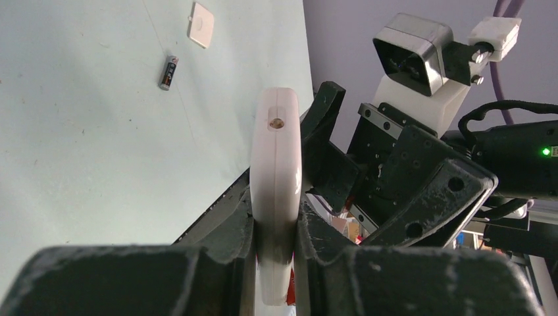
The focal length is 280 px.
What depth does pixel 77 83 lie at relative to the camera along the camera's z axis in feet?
0.83

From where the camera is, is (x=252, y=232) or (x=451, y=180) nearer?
(x=252, y=232)

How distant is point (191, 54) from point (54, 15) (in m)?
0.15

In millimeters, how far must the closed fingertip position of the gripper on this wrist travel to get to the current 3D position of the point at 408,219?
77

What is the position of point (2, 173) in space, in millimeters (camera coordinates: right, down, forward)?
(-213, 12, 215)

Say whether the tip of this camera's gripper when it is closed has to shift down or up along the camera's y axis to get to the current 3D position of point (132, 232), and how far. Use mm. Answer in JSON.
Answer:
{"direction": "down", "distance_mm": 64}

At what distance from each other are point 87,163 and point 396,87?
28.0cm

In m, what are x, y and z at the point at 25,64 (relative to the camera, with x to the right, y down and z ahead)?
(-0.201, -0.073, 0.220)

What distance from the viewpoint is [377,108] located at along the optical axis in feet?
0.70

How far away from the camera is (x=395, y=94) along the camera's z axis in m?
0.20

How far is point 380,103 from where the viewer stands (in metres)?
0.21

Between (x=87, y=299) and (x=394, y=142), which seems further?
(x=394, y=142)

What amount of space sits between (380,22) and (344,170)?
0.55m

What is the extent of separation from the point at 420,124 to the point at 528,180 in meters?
0.08

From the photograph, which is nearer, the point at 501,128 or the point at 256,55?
the point at 501,128

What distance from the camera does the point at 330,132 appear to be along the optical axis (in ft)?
0.78

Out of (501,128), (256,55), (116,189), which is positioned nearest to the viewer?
(501,128)

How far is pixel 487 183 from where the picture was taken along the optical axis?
0.469ft

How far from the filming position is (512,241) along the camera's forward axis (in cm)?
82.9

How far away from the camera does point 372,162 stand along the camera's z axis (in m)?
0.23

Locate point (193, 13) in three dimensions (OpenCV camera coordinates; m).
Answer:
(-0.113, -0.187, 0.363)

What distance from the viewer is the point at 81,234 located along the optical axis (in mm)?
270

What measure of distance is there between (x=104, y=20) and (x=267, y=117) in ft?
0.85

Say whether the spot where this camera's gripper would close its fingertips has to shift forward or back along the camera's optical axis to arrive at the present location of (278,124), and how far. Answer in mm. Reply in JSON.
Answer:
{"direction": "back", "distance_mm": 44}

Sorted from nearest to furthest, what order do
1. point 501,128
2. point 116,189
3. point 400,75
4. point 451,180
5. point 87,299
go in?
point 87,299 → point 451,180 → point 400,75 → point 501,128 → point 116,189

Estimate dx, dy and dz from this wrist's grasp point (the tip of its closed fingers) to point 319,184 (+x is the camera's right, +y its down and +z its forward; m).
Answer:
(0.037, 0.004, 0.110)

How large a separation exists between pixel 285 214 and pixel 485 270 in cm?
6.9
